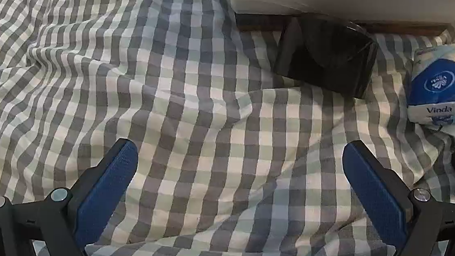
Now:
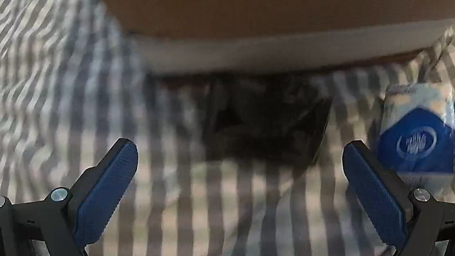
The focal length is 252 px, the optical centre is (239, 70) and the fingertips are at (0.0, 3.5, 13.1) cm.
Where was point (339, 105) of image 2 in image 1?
[381, 59]
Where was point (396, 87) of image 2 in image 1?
[423, 48]
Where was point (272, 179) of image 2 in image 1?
[327, 109]
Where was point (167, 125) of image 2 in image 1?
[241, 57]
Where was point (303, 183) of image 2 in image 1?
[354, 113]
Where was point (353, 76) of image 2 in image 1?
[391, 40]
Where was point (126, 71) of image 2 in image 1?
[206, 12]
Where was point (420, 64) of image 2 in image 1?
[444, 40]
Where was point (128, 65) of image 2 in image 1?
[210, 8]
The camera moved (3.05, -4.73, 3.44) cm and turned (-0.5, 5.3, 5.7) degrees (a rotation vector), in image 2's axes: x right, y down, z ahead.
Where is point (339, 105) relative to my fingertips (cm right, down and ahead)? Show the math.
In image 1: (381, 59)
Lens distortion: too large to triangulate
Estimated depth ≈ 16.7 cm
Right of the camera ≈ 7.1 cm
Down from the camera ≈ 2.5 cm
Offset = (right, down, depth) − fingertips = (7.1, 2.5, 16.7) − (0.0, 3.5, 13.1) = (7.1, -1.0, 3.6) cm
Between the fingers? no
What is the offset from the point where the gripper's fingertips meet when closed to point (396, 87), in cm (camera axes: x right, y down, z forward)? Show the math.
In image 1: (423, 48)
Lens distortion: too large to triangulate
Estimated depth ≈ 15.8 cm
Right of the camera ≈ 11.5 cm
Down from the camera ≈ 1.2 cm
Offset = (right, down, depth) − fingertips = (11.5, 1.2, 15.8) − (0.0, 3.5, 13.1) = (11.5, -2.3, 2.7) cm
Between the fingers? no
